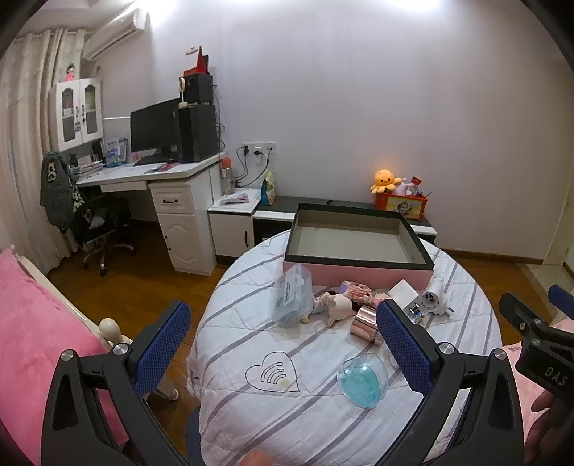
<question>From this vantage point, how far off is pixel <354, 51>?</question>
<answer>roughly 1056 mm</answer>
<question>If you stretched a string from pixel <373, 307> straight to pixel <152, 254>, how long would it be?</question>
<answer>roughly 1822 mm</answer>
<question>Which is nearer to us in this shot, pixel <373, 307> or pixel <447, 233>?</question>
<answer>pixel <373, 307></answer>
<question>Checking: how far is pixel <447, 233> from pixel <354, 51>?</question>
<answer>roughly 1575 mm</answer>
<question>Could you estimate how far pixel <401, 330> is from the camera?</question>
<answer>roughly 80 mm</answer>
<question>I'd like the distance from the camera to pixel <152, 254>.</question>
<answer>roughly 1631 mm</answer>
<question>I want to know how far pixel <184, 231> is from the camera.</question>
<answer>roughly 1274 mm</answer>
<question>Depth estimate for pixel <190, 81>, please.</question>
<answer>roughly 1043 mm</answer>
